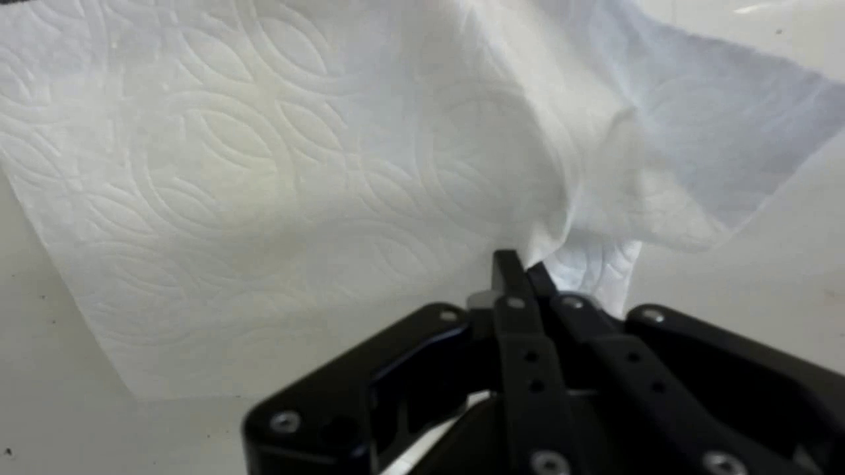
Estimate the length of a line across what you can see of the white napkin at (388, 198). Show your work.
Real size ≈ 28.1 cm
Opposite edges: (18, 198), (765, 198)
Size in the image = 765 − 18 = 747 px
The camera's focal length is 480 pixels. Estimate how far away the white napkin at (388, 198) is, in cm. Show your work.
Depth = focal length × real size ÷ size in the image = 480 × 28.1 ÷ 747 = 18.1 cm
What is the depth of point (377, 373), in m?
0.100
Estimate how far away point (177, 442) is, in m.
0.256
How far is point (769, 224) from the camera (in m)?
0.177
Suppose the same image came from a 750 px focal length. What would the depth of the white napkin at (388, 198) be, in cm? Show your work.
Depth = focal length × real size ÷ size in the image = 750 × 28.1 ÷ 747 = 28.2 cm
